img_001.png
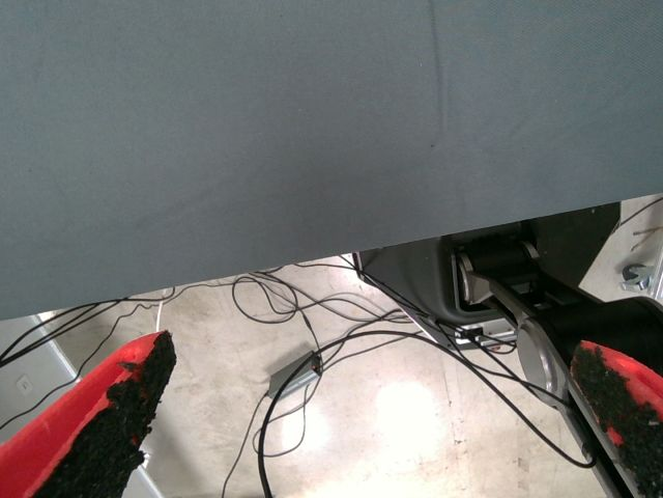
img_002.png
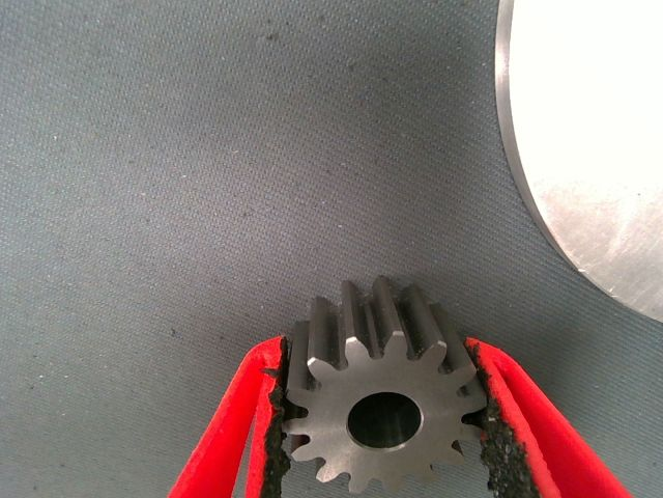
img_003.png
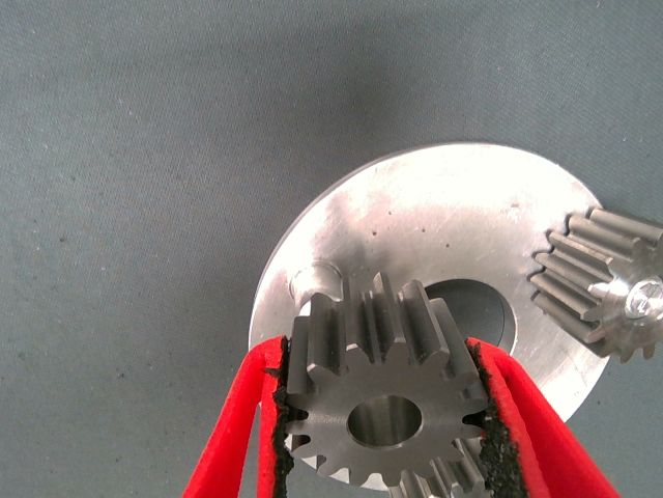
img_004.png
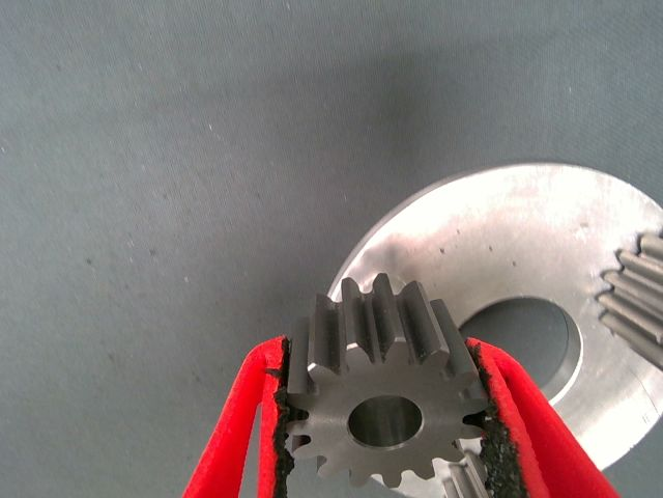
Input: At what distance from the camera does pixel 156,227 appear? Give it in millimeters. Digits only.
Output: 127
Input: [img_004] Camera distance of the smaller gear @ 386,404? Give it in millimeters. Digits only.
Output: 89
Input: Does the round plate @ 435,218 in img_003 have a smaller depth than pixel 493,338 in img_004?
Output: Yep
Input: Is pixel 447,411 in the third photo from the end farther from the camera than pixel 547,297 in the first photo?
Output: Nope
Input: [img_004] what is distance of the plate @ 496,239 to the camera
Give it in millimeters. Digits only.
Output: 130
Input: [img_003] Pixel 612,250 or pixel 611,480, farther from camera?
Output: pixel 611,480
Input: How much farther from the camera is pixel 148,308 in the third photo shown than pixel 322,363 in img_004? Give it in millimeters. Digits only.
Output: 53
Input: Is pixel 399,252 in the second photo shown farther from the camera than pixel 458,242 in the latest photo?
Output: Nope
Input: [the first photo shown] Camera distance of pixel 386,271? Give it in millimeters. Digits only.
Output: 988
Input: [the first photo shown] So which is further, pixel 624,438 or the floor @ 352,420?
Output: floor @ 352,420
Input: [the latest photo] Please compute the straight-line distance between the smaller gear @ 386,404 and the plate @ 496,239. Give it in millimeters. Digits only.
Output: 69
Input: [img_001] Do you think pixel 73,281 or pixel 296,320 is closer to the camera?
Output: pixel 73,281
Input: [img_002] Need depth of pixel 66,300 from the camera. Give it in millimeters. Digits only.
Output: 98
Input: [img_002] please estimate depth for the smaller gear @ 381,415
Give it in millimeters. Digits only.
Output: 85
